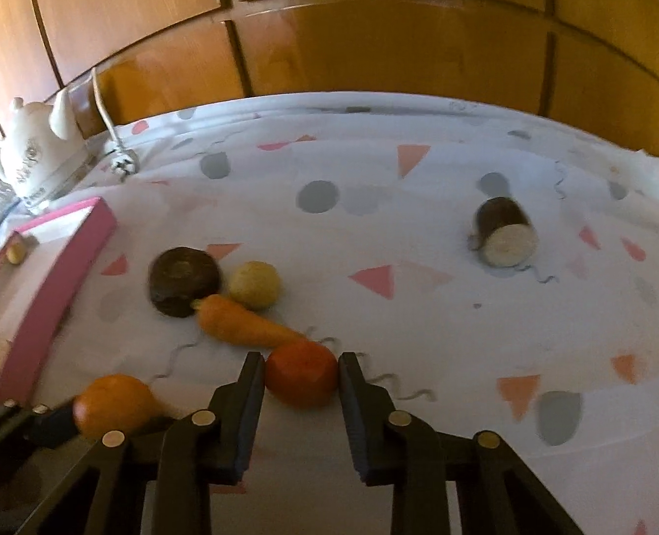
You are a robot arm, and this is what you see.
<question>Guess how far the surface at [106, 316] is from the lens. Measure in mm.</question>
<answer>150 mm.</answer>
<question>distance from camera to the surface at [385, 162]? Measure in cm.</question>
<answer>21.4 cm.</answer>
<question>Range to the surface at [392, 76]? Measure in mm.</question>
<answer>298 mm.</answer>
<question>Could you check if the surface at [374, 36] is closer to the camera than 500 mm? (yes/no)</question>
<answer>Yes.</answer>
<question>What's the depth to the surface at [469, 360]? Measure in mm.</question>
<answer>125 mm.</answer>
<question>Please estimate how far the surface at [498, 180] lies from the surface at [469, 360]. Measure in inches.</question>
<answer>5.9 in.</answer>
